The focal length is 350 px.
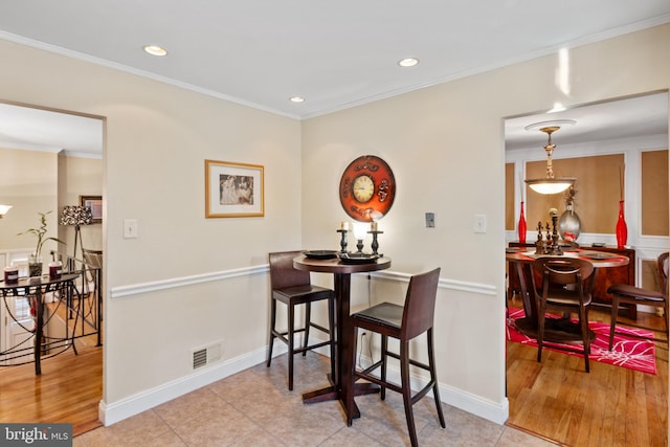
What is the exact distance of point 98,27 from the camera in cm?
182

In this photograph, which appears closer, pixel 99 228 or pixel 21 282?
pixel 21 282

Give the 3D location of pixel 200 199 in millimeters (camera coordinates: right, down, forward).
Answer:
(-1063, -190, 2754)

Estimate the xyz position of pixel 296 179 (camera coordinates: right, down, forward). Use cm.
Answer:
(-38, -44, 349)

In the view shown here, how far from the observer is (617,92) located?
1850 mm

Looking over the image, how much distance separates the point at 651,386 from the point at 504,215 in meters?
1.99

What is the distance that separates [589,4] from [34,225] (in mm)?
6399

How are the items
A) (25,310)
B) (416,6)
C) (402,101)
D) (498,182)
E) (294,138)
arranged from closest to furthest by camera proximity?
(416,6), (498,182), (402,101), (294,138), (25,310)

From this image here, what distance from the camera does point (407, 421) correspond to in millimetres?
2014

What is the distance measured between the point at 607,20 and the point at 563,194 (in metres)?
4.05

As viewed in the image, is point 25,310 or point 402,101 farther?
point 25,310

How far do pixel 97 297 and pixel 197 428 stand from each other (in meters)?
2.30

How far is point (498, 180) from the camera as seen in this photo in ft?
7.44

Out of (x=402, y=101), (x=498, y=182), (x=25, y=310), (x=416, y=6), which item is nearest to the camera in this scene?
(x=416, y=6)

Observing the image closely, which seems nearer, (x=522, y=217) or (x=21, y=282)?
(x=21, y=282)

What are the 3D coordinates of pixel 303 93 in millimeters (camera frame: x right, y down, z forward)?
(-260, -1056, 2836)

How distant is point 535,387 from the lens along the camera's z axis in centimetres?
274

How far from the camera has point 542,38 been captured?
1928 millimetres

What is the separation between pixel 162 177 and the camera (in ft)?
8.27

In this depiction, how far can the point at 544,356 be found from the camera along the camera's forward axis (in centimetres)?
334

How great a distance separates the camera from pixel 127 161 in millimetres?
2340

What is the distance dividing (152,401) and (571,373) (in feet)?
11.0

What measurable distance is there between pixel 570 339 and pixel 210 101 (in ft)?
12.0
